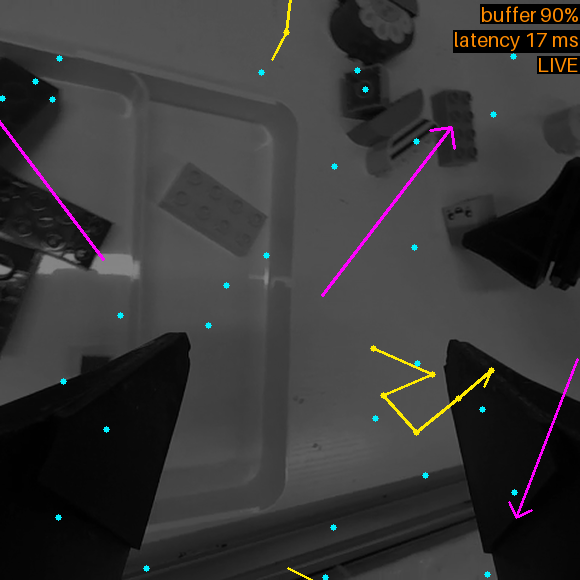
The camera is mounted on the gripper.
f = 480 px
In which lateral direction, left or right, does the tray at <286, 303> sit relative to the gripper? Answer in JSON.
{"value": "left"}
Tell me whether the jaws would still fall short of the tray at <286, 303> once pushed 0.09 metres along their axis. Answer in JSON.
{"value": true}
